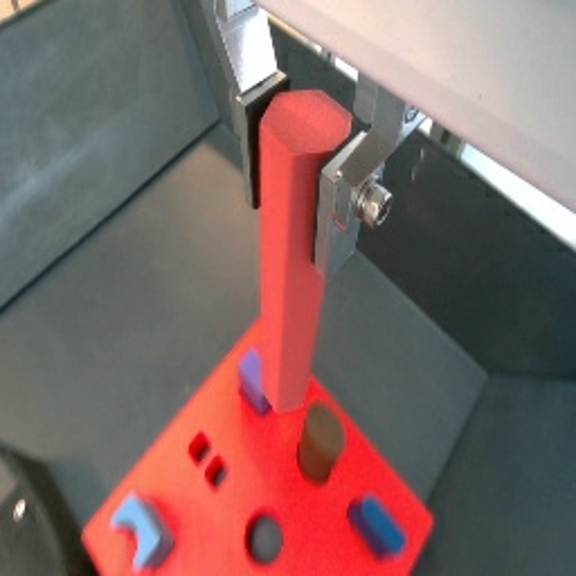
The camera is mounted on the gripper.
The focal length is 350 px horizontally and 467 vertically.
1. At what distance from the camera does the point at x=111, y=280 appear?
0.471 m
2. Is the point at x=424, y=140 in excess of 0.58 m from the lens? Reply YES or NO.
NO
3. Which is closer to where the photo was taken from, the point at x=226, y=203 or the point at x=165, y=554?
The point at x=165, y=554
